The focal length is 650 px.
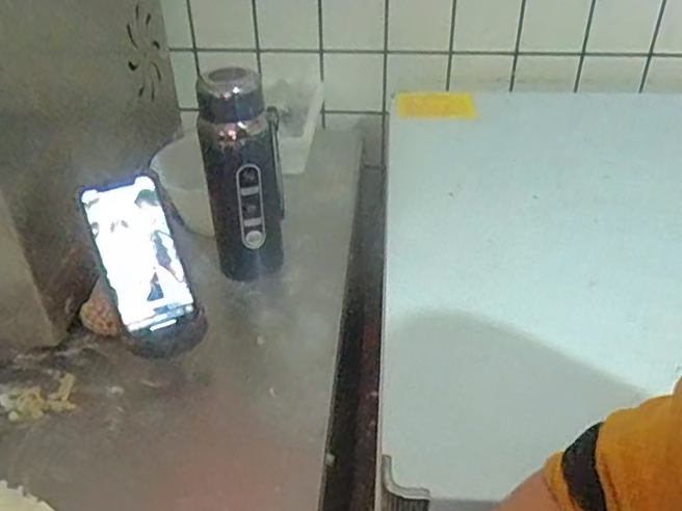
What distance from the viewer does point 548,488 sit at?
0.323 metres

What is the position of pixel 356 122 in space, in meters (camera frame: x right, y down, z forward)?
(0.025, -0.222, 1.078)

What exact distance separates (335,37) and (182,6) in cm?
23.9

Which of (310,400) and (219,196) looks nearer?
(310,400)

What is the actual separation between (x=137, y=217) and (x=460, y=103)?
0.482 metres

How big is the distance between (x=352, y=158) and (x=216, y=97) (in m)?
0.414

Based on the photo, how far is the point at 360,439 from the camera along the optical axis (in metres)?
0.620

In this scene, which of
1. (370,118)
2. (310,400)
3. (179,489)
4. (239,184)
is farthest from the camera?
(370,118)

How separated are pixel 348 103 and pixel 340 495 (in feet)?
2.240

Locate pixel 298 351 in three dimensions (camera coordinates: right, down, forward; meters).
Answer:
(-0.042, 0.095, 0.640)

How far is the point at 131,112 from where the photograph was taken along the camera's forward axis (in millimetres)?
845

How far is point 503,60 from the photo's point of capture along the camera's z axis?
1.007m

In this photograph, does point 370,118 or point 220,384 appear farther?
point 370,118

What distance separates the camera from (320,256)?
0.773 metres

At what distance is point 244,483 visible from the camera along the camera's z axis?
520 mm

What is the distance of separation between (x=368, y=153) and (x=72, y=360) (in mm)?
616

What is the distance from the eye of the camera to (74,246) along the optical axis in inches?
25.50

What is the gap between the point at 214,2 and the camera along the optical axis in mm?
998

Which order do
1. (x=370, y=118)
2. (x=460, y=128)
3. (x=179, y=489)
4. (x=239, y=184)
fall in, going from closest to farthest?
(x=179, y=489), (x=239, y=184), (x=460, y=128), (x=370, y=118)

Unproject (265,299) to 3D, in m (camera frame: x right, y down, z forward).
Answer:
(-0.083, 0.048, 0.709)

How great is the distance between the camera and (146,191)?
611mm

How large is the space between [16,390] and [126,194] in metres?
0.206
